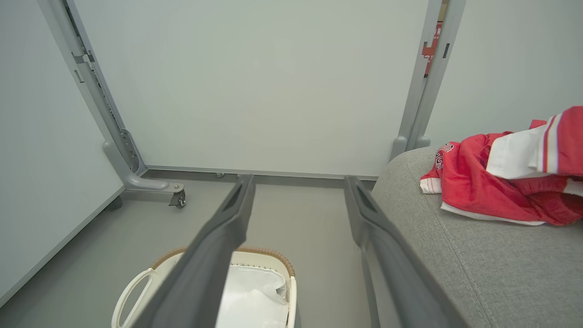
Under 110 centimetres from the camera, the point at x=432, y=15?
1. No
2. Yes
2. Yes

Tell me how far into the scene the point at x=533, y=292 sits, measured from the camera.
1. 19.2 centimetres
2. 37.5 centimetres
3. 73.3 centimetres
1. 19.2 centimetres

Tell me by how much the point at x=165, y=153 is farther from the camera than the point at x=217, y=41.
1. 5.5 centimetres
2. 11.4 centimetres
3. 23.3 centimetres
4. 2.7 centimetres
3. 23.3 centimetres

